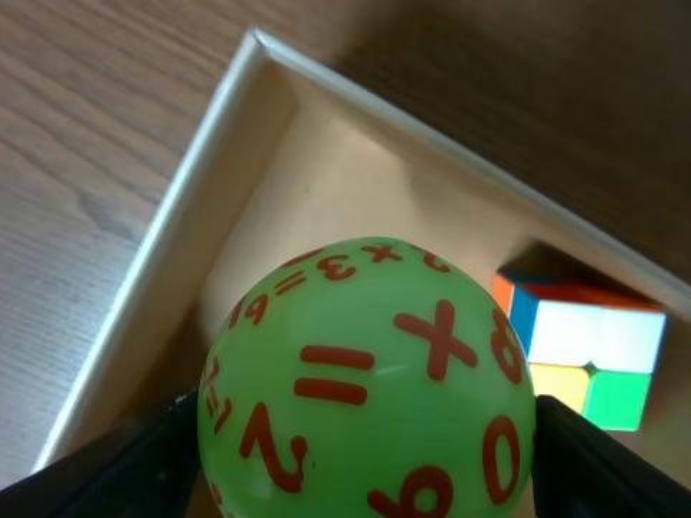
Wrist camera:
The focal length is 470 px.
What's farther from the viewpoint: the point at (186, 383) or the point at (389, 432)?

The point at (186, 383)

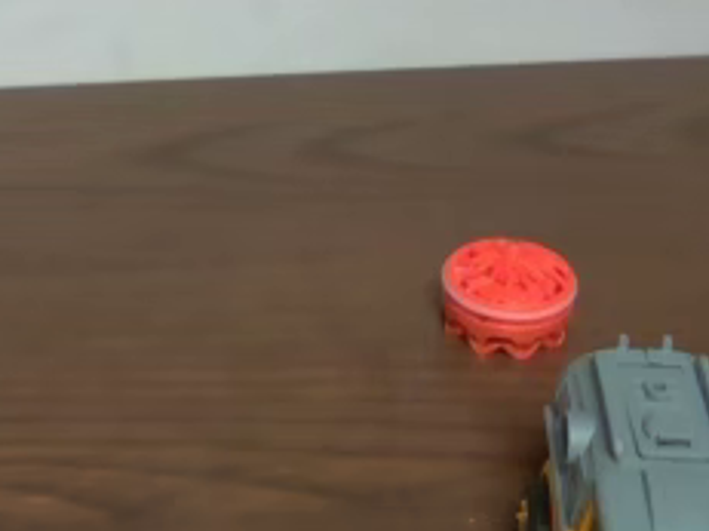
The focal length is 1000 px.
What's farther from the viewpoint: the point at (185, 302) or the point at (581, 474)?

The point at (185, 302)

